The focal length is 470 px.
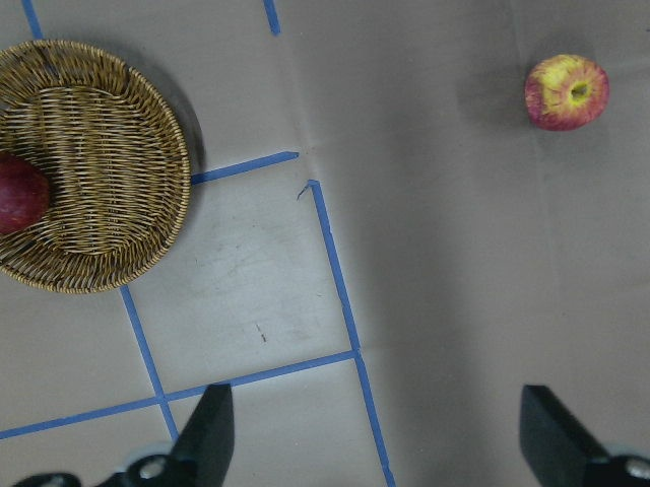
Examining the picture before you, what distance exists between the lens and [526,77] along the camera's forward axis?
484 mm

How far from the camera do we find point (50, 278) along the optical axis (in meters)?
0.49

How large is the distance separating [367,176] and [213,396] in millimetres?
389

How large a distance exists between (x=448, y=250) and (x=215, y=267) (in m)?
0.26

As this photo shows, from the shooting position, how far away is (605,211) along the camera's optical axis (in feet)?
1.68

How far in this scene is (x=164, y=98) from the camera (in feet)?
1.59

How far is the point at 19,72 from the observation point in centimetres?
45.8

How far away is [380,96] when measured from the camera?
1.597 ft

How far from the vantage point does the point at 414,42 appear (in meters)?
0.48

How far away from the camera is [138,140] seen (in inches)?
19.29

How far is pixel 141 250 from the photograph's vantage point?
0.50 metres

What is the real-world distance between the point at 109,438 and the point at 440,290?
428 mm

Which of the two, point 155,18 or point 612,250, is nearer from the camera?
point 155,18

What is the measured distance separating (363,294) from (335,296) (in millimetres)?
31

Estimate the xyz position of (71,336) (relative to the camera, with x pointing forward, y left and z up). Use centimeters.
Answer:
(53.4, 29.4, -10.7)

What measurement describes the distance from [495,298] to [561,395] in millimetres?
146

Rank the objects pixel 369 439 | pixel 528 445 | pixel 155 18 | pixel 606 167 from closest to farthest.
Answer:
pixel 528 445 < pixel 155 18 < pixel 606 167 < pixel 369 439

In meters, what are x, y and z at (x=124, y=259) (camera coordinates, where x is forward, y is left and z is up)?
(0.503, 0.220, -0.018)

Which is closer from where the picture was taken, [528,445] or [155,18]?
[528,445]

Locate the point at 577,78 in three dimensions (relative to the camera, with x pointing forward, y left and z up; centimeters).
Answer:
(42.5, -22.5, 14.9)

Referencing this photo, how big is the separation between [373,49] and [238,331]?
1.107 feet

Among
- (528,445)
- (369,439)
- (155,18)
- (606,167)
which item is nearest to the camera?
(528,445)
